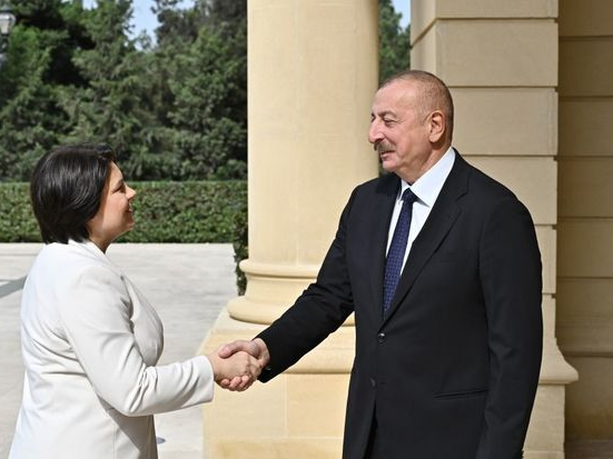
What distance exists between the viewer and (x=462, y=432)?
10.1ft

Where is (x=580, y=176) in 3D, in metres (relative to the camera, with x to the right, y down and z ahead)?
(1.74, -0.34, 7.18)

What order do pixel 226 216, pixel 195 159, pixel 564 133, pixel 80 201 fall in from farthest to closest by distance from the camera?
pixel 195 159 → pixel 226 216 → pixel 564 133 → pixel 80 201

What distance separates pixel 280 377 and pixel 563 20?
2.96m

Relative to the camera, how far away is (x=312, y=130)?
6.13 m

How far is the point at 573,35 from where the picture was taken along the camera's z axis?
280 inches

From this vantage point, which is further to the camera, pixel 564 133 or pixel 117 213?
pixel 564 133

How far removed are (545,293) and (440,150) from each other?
297 cm

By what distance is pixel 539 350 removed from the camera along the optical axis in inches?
118

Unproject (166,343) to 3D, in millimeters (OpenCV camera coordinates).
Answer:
(-1464, 1197, 11745)

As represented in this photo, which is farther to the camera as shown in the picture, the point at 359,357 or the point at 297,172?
the point at 297,172

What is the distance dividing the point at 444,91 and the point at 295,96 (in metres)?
3.04

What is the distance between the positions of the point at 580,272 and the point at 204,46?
106 feet

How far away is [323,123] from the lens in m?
6.13

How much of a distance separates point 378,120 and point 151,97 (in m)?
37.6

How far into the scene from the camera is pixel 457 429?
3090 mm

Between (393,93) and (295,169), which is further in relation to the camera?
(295,169)

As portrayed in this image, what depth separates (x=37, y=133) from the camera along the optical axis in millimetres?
37823

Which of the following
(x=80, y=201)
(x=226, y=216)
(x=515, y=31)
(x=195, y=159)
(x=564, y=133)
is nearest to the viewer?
(x=80, y=201)

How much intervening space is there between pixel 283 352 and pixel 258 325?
254 cm

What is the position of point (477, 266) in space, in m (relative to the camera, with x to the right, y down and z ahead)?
(0.46, 0.10, 3.04)

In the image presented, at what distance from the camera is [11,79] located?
38625 millimetres

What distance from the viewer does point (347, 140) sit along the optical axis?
20.2 ft
